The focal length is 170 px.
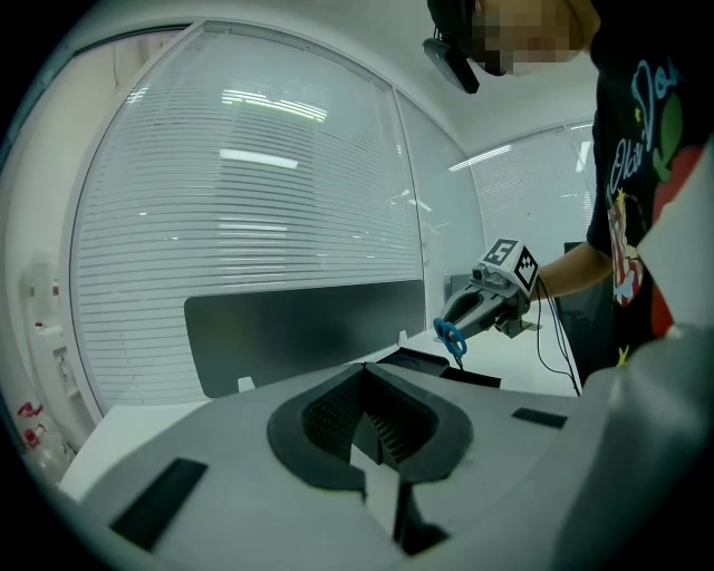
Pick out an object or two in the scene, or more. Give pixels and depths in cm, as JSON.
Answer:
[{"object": "dark panel", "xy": [300, 334], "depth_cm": 40.3}]

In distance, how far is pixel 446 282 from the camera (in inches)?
36.39

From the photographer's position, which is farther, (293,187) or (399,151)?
(399,151)

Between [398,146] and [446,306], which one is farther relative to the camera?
[398,146]

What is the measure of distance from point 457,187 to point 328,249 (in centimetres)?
128.5

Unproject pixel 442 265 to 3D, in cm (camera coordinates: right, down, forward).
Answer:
(47.0, -9.4, 89.6)

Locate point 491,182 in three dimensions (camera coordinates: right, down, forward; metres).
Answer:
(1.380, -1.052, 1.337)

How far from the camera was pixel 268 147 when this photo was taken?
0.382m

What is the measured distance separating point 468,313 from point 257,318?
41.4cm

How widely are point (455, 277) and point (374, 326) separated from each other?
2.216 ft

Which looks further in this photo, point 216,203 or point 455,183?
point 455,183

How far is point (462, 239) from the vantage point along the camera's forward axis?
1100mm

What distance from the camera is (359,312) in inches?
20.24

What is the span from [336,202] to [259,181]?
242 millimetres

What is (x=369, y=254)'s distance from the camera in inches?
23.32

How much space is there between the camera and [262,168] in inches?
14.89

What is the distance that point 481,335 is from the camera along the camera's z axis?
0.610 metres

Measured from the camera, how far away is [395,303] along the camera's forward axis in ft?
2.009
